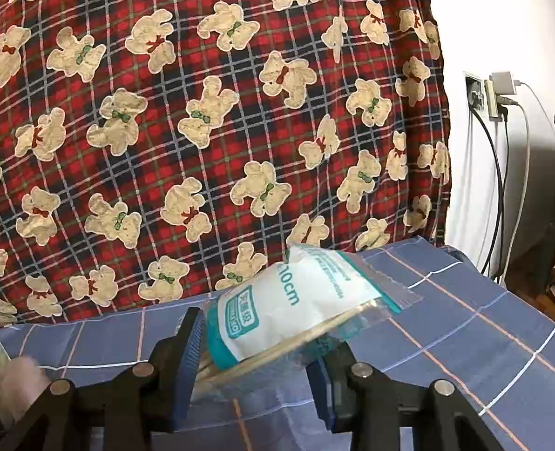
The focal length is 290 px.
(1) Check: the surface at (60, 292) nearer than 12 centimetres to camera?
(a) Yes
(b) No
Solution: b
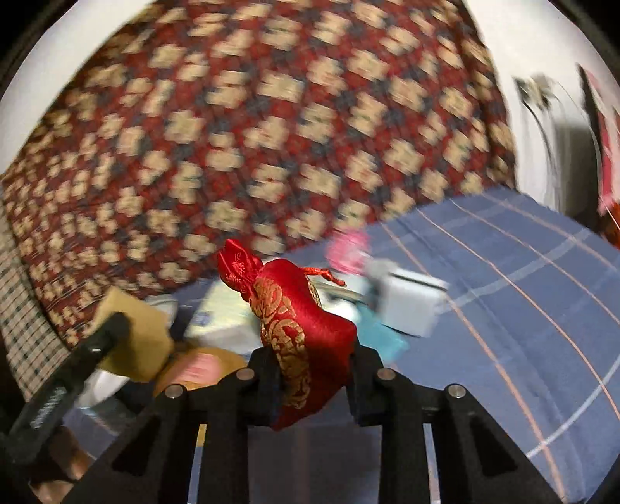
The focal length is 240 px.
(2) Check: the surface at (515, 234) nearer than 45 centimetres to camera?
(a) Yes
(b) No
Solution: a
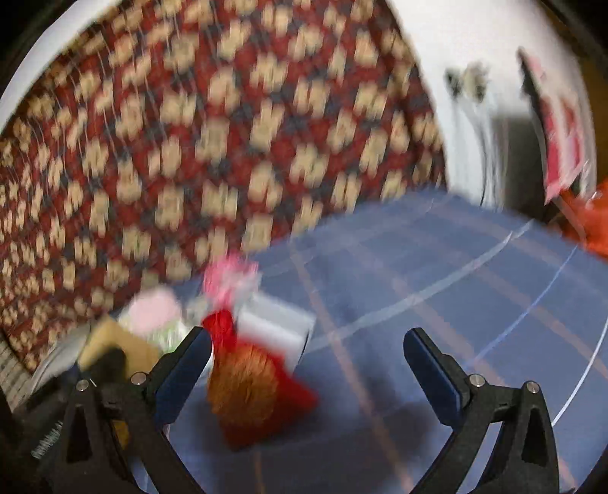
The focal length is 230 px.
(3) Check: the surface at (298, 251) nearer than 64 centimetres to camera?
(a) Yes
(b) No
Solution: a
